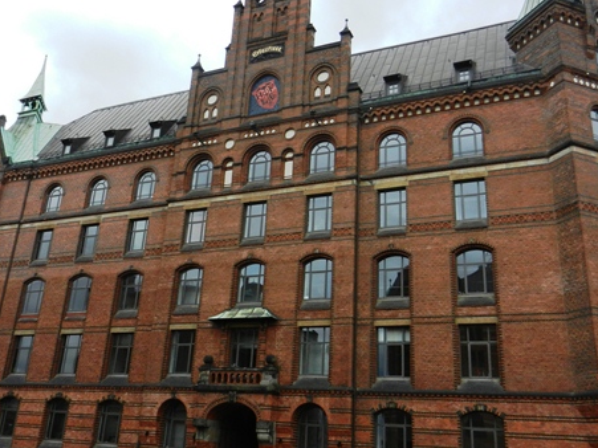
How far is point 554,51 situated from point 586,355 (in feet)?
42.1

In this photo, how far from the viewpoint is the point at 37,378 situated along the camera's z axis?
109 feet

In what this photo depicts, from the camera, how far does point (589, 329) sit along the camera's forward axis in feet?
75.5

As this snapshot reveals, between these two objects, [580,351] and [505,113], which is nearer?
[580,351]

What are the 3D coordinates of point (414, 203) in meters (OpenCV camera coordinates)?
(5.04, -0.91, 28.22)

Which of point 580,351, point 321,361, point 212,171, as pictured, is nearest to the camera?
point 580,351

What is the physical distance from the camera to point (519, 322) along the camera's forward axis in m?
24.7

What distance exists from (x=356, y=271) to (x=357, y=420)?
6.21 m

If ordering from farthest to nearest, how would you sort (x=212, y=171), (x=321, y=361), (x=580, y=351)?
(x=212, y=171), (x=321, y=361), (x=580, y=351)

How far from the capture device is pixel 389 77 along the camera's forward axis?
31.4 m

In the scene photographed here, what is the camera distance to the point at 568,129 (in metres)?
25.9

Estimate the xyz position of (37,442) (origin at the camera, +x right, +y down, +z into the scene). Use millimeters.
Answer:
(-13146, 10969, 31932)

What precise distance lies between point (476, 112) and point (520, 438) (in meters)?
13.6

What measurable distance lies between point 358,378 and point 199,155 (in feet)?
47.8

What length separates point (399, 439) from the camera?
2534 centimetres

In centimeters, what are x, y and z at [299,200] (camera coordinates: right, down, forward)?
(-1, -110, 3016)

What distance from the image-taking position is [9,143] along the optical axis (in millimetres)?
42167

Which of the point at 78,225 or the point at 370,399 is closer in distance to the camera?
the point at 370,399

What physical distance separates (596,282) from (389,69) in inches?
626

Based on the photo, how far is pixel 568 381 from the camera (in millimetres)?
23240

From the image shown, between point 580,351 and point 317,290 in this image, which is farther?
point 317,290

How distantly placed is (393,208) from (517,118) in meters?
6.53

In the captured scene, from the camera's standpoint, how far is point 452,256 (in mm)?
26772
